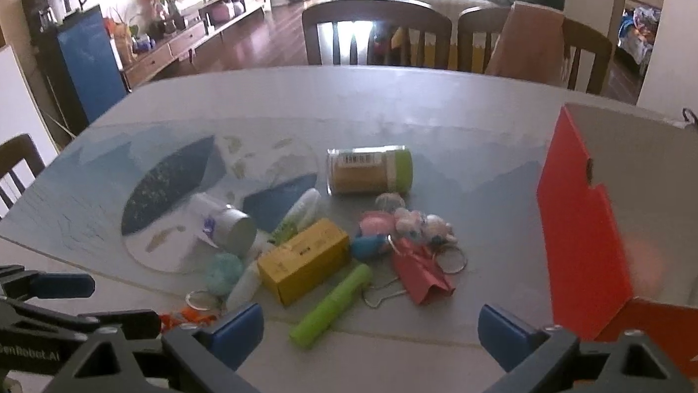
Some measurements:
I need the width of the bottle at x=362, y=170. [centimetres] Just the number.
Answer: 4.2
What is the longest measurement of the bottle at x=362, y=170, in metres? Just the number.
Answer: 0.078
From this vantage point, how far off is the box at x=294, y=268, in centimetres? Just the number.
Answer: 26.3
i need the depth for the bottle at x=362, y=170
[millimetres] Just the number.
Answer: 332
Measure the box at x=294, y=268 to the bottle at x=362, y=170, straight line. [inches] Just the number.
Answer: 4.6
